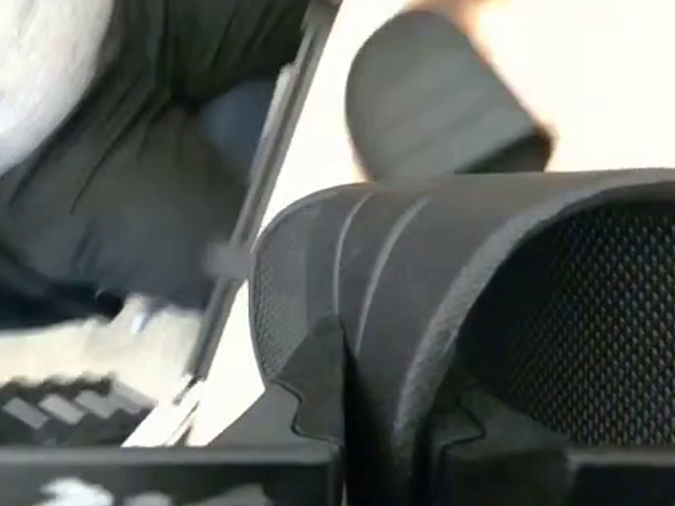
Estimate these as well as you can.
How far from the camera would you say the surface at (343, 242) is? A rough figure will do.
13 cm
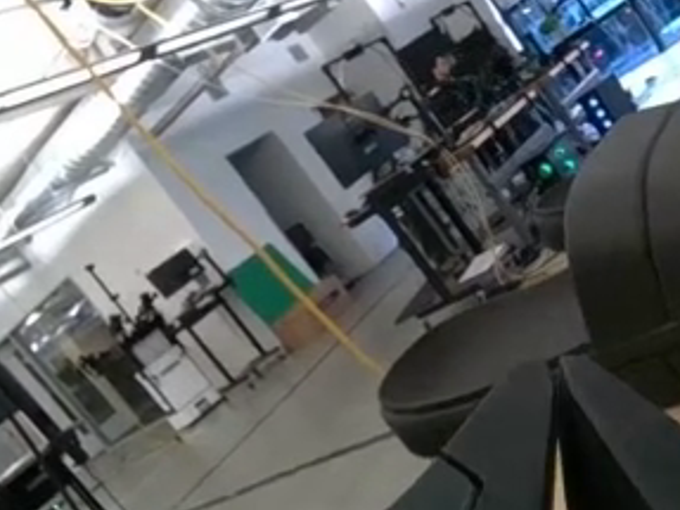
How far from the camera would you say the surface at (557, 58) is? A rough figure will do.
463 cm
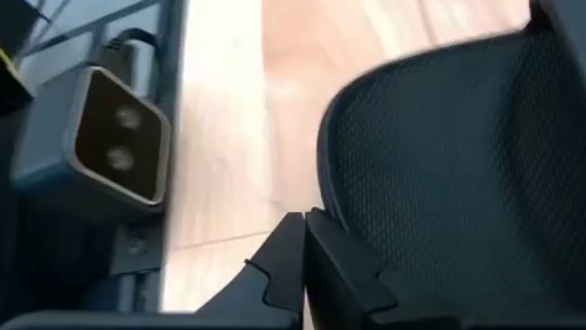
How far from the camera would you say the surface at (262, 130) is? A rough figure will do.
16 cm
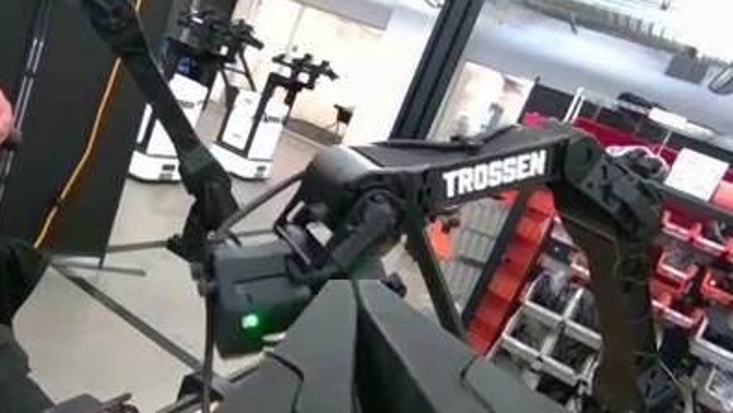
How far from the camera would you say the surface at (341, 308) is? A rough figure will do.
9 cm
